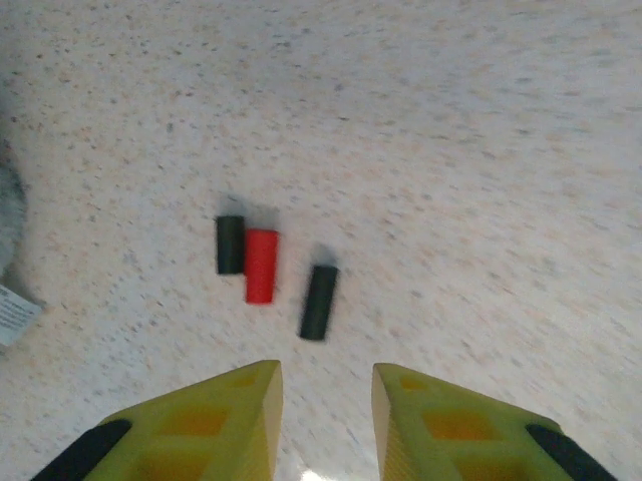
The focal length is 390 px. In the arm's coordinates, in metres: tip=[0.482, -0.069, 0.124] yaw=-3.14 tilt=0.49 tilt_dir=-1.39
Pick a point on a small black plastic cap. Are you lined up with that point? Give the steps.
Small black plastic cap: pixel (324, 276)
Spot straight below the gripper: (347, 307)
Error right in the image ≈ -0.011 m
Error up in the image ≈ 0.017 m
Image right, in the arm's axes = (cos(yaw), sin(yaw)) = (cos(-3.14), sin(-3.14)) = (-1.000, -0.002)
Image up, in the arm's axes = (-sin(yaw), cos(yaw)) = (0.002, -1.000)
Move = error right · image right + error up · image up = -0.011 · (-1.000, -0.002) + 0.017 · (0.002, -1.000) = (0.011, -0.017) m
Goal = tip + move = (0.482, -0.069) + (0.011, -0.017) = (0.493, -0.086) m
Length of the move = √(0.011² + (-0.017)²) = 0.02025 m
Lined up (within 0.02 m)? 0.02025 ≥ 0.02, so no
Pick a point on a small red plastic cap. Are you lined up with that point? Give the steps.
Small red plastic cap: pixel (262, 243)
Spot straight below the gripper: (347, 307)
Error right in the image ≈ -0.042 m
Error up in the image ≈ 0.034 m
Image right, in the arm's axes = (cos(yaw), sin(yaw)) = (cos(-3.14), sin(-3.14)) = (-1.000, -0.002)
Image up, in the arm's axes = (-sin(yaw), cos(yaw)) = (0.002, -1.000)
Move = error right · image right + error up · image up = -0.042 · (-1.000, -0.002) + 0.034 · (0.002, -1.000) = (0.042, -0.034) m
Goal = tip + move = (0.482, -0.069) + (0.042, -0.034) = (0.524, -0.103) m
Length of the move = √(0.042² + (-0.034)²) = 0.054 m
Lined up (within 0.02 m)? 0.054 ≥ 0.02, so no
